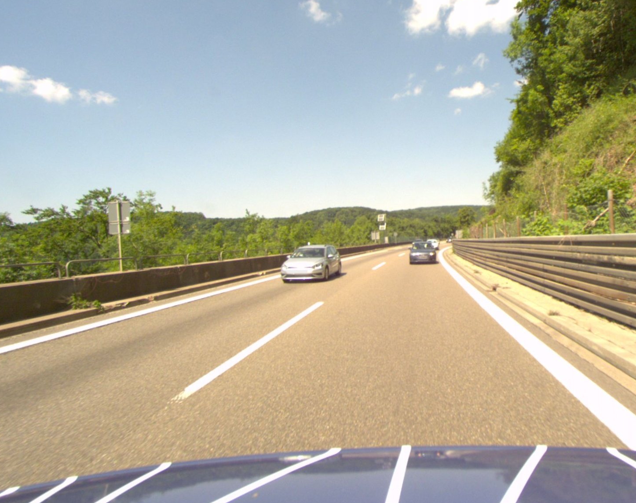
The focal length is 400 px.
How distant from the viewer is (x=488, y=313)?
28.1ft

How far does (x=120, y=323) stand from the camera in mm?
10035

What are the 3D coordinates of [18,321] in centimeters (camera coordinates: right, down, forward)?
(-572, 138, 957)

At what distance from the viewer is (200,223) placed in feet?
97.4

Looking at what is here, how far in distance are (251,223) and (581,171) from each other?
46727 millimetres

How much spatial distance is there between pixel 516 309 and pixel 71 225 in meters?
24.8

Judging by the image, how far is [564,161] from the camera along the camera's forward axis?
16171 millimetres

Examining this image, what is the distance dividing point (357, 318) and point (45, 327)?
613 cm

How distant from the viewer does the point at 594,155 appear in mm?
12649

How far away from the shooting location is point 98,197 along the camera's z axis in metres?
26.9

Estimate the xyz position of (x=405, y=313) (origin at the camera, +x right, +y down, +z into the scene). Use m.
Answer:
(2.01, 1.40, 8.75)

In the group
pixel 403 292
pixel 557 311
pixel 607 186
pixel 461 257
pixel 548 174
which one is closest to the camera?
pixel 557 311

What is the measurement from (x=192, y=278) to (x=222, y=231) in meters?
20.4

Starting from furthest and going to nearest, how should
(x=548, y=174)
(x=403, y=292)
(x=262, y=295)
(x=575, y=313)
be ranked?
(x=548, y=174) → (x=262, y=295) → (x=403, y=292) → (x=575, y=313)

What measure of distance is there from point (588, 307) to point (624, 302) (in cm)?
112

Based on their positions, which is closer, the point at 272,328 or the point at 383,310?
the point at 272,328

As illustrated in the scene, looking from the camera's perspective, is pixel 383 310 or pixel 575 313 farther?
pixel 383 310

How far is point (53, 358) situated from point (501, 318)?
7.74 metres

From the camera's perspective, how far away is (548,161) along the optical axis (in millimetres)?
18109

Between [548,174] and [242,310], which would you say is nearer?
[242,310]

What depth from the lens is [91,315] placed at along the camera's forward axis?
34.3 feet

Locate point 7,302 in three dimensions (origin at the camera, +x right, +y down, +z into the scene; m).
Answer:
(-5.79, 0.99, 9.37)

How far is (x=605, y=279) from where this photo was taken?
5288 millimetres
